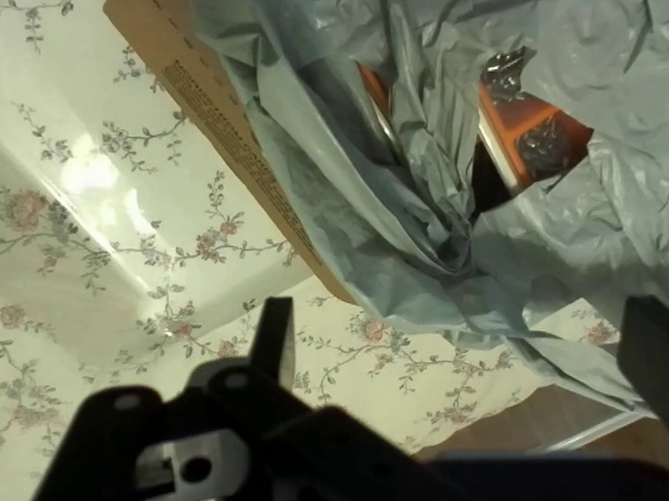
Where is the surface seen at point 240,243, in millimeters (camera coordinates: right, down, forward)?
(-84, -6, 546)

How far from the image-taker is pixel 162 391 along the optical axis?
62.5 centimetres

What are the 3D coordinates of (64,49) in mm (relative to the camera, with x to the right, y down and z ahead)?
(-196, -147, 448)

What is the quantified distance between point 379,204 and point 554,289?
0.125m

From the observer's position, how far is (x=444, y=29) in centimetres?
25.8

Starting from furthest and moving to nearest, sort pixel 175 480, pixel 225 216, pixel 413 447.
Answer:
1. pixel 413 447
2. pixel 225 216
3. pixel 175 480

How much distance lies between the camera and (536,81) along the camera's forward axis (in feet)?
0.864

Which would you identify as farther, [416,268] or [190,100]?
[190,100]

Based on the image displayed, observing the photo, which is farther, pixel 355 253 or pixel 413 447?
pixel 413 447

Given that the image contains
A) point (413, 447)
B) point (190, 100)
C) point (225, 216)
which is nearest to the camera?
point (190, 100)

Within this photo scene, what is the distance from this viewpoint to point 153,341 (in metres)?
0.592

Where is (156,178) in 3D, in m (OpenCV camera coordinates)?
(-0.147, -0.060, 0.506)

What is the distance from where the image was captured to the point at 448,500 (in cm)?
7.5

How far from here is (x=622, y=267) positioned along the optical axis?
1.028ft

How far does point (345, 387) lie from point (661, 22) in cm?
46.4

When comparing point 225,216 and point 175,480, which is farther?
point 225,216

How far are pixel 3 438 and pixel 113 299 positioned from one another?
0.224 meters

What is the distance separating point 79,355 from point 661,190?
1.707ft

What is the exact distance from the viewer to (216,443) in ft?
0.372

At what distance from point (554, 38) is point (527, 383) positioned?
19.57 inches

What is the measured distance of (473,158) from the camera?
0.299m

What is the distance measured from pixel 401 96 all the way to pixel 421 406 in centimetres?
46.1

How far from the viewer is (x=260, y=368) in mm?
122
